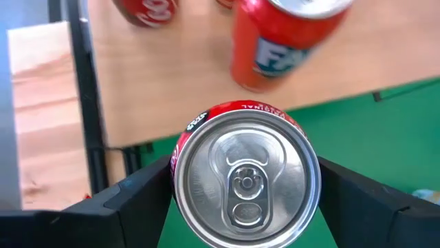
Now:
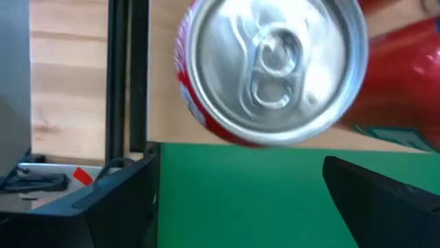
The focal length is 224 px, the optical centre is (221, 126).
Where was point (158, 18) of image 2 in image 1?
[98, 53]
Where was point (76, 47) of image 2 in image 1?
[54, 111]
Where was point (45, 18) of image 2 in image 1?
[27, 95]
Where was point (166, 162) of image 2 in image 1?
hidden
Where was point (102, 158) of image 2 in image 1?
hidden
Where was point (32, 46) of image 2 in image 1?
[17, 120]
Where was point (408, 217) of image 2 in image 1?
on the gripper
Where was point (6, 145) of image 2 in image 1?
out of view
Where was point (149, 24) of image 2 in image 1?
[92, 59]
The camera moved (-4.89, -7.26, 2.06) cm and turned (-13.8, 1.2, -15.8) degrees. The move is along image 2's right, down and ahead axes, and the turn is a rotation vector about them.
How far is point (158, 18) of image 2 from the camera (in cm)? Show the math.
Match in image 1: (98, 53)
Lens distortion: small
With the camera's turn undone = (98, 53) rotated by (13.8, -1.2, 15.8) degrees = (110, -52)
Disparity in y = -52 − 18 = -70 px
Pixels from centre = -52 − 126 = -178 px
Depth = (focal length × move down − pixels from centre × move ahead) / disparity = (224 × (-7.26) − (-178) × 2.06) / (-70) = (-1626.24 − (-366.68)) / (-70) = -1259.56 / (-70) = 18.0 cm
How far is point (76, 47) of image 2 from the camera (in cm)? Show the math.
Match in image 1: (54, 111)
Lens distortion: small
With the camera's turn undone = (54, 111) rotated by (13.8, -1.2, 15.8) degrees = (53, 4)
Disparity in y = 4 − 47 = -43 px
Pixels from centre = 4 − 126 = -122 px
Depth = (focal length × move down − pixels from centre × move ahead) / disparity = (224 × (-7.26) − (-122) × 2.06) / (-43) = (-1626.24 − (-251.32)) / (-43) = -1374.92 / (-43) = 32.0 cm
